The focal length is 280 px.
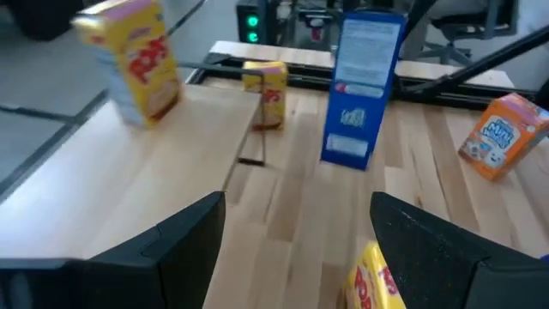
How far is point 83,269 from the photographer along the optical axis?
0.039 m

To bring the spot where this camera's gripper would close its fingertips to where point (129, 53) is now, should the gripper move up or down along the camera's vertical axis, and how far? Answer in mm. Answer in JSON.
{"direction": "up", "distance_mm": 120}

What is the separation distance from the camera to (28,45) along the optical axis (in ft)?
8.497

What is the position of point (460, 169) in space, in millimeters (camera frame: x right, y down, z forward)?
(322, 22, 483)

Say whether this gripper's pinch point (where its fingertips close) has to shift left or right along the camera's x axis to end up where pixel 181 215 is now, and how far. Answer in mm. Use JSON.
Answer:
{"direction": "left", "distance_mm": 38}

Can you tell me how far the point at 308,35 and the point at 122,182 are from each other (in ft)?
7.576

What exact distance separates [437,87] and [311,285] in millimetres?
491

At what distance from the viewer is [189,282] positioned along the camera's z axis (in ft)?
0.242

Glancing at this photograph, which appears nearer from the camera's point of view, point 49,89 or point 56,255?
point 56,255

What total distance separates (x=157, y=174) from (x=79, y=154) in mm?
97

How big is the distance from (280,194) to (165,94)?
0.733 feet

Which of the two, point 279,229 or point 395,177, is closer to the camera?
point 279,229

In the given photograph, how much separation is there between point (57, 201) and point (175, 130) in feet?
0.433

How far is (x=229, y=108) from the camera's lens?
35.6cm

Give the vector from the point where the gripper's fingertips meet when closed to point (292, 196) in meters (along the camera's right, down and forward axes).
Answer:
(0.015, 0.043, 0.334)

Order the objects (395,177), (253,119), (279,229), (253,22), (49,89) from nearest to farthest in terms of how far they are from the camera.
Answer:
1. (253,119)
2. (279,229)
3. (395,177)
4. (253,22)
5. (49,89)

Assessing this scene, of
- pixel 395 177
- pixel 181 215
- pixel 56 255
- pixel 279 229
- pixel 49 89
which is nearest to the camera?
pixel 181 215

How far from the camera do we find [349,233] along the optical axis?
39.9 cm

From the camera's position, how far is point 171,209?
255 mm

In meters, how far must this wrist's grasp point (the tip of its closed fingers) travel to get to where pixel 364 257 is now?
0.194

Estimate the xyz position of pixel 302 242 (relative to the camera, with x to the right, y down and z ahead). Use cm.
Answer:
(3.6, 12.0, 39.1)

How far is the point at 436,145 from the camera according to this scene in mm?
522

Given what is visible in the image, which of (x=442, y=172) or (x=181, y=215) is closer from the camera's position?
(x=181, y=215)

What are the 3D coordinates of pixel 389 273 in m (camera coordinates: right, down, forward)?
(0.097, 0.100, 0.237)

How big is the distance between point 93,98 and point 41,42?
124.4 centimetres

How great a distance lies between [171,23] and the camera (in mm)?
2988

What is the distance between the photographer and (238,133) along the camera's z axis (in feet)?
1.066
